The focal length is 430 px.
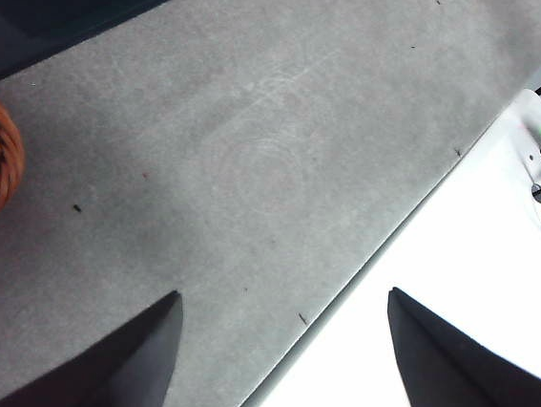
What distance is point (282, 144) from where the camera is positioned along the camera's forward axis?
32.0 centimetres

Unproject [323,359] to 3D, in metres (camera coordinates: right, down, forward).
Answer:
(0.036, 0.106, 0.295)

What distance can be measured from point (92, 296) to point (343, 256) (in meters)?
0.170

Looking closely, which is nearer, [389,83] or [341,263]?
[341,263]

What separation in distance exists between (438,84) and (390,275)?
196mm

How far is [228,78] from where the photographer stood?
1.032ft

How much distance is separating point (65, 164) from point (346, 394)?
0.760 ft

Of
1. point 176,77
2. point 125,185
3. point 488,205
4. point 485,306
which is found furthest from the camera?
point 488,205

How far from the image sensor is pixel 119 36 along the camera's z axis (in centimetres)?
28.9

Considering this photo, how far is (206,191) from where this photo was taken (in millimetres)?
288

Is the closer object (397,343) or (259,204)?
(397,343)

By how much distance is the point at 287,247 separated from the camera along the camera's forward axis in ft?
0.994

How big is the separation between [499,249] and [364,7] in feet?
0.826

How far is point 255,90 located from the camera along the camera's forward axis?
322mm

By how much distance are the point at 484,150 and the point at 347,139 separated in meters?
0.157

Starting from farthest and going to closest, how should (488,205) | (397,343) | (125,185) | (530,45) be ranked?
(530,45) → (488,205) → (125,185) → (397,343)

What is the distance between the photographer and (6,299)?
23.1 centimetres

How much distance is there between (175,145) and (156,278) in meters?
0.086

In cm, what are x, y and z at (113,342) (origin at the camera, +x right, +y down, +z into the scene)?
(-3.3, 2.9, 9.3)

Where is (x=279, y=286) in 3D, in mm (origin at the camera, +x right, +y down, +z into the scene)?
(6, 56, 294)

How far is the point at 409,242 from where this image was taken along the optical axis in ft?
1.142

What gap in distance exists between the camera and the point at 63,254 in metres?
0.247

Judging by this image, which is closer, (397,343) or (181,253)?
(397,343)
